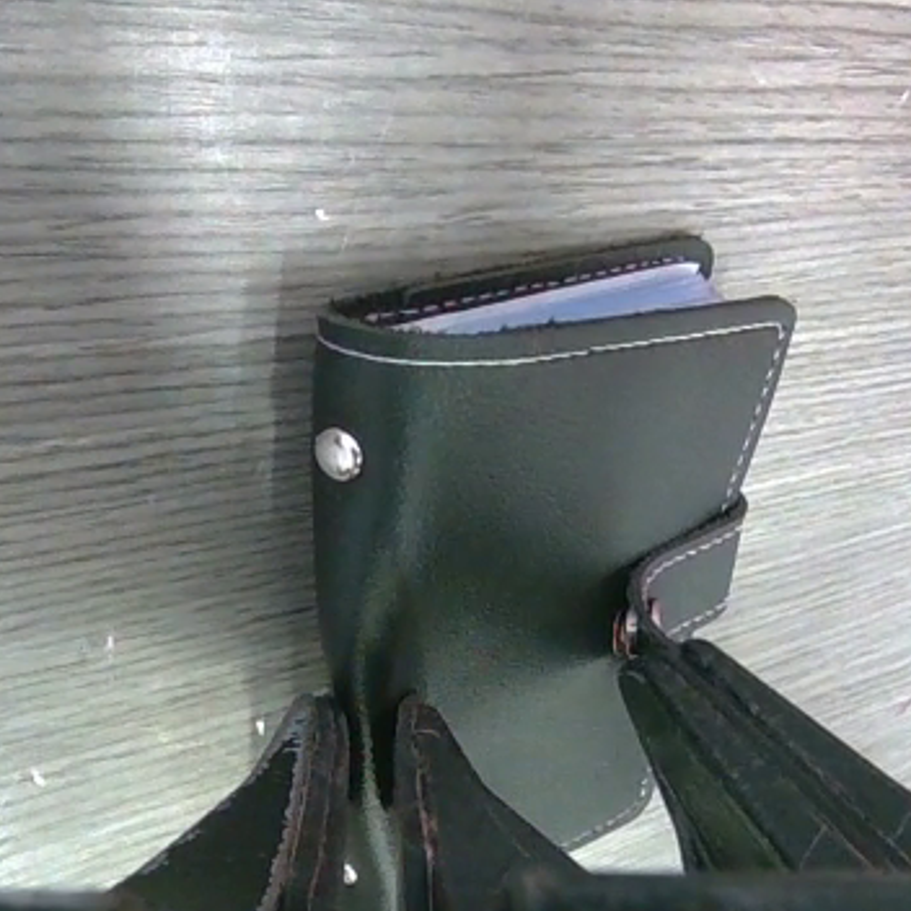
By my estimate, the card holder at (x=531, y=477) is 13.5cm from the camera.
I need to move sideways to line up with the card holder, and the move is 2.3cm to the right.
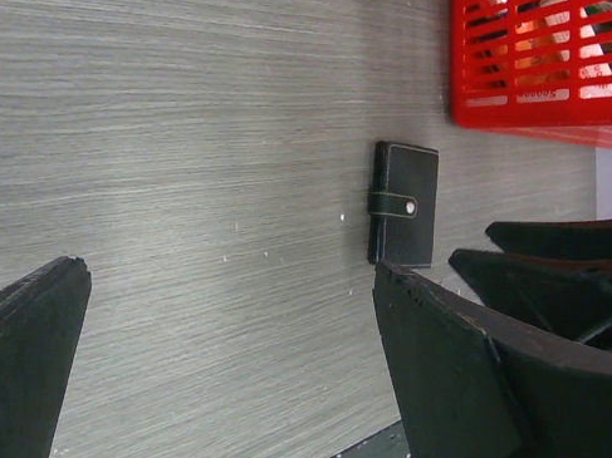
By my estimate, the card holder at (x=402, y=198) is 40.3cm from the camera.
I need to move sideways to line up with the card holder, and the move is 13.8cm to the right.
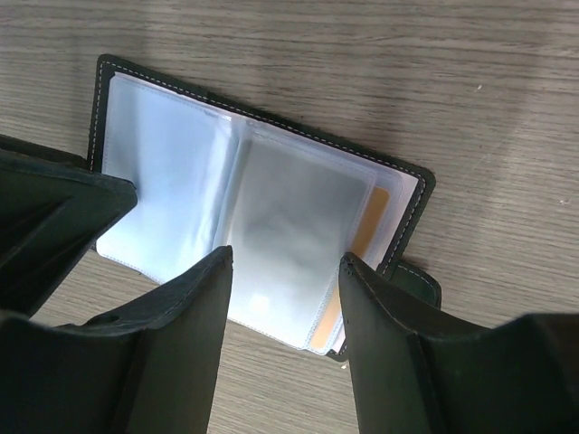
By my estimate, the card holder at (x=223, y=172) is 15.6cm from the camera.
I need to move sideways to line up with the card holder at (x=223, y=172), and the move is 2.7cm to the left.
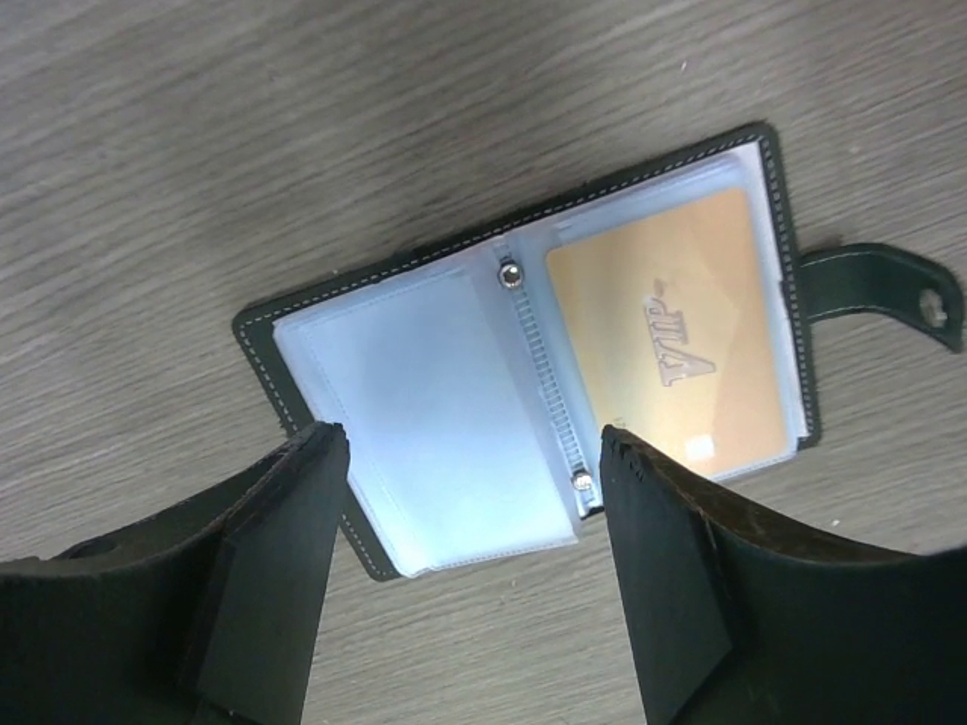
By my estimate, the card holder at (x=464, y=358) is 16.9cm from the camera.
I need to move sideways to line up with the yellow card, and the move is 5.2cm to the right.
